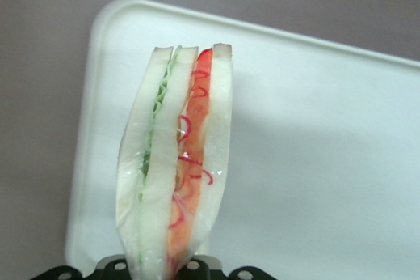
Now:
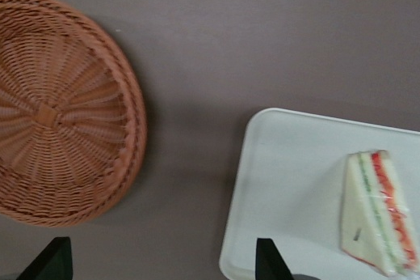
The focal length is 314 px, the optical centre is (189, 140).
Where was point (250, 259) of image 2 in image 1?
[115, 252]
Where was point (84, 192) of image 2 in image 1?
out of view
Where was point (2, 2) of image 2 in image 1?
out of view
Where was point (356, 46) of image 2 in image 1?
out of view
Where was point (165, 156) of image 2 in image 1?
out of view
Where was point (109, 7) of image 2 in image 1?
out of view
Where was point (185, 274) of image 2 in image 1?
[22, 274]
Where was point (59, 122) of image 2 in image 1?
out of view
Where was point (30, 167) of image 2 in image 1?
out of view
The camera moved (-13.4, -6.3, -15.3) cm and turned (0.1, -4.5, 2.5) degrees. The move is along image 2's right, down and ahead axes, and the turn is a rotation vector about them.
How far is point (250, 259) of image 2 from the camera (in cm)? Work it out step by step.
Same point in image 1: (115, 252)
Lens distortion: small
With the camera's turn undone = (115, 252) rotated by (-0.1, 4.5, -2.5) degrees = (145, 254)
Shift in x = 145 - 250 = -105 px
Pixels from centre = 145 - 189 = -44 px
Depth = (focal length * move right - pixels from centre * move ahead) / shift = (314 * (-13.4) - (-44) * (-15.3)) / (-105) = (-4207.6 - 673.2) / (-105) = -4880.8 / (-105) = 46.5 cm
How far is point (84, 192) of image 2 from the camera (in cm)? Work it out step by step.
Same point in image 1: out of view, so can't triangulate
Depth by eye ≈ 44.3 cm
